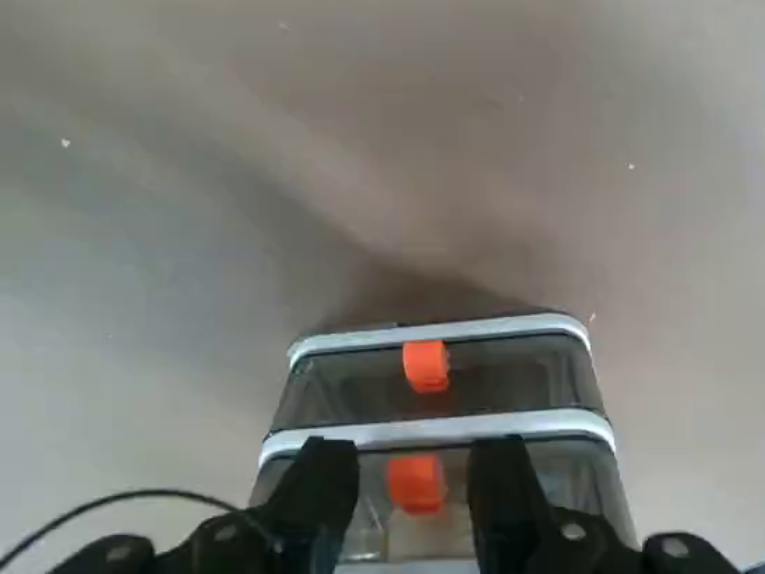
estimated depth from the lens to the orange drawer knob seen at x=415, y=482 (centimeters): 16
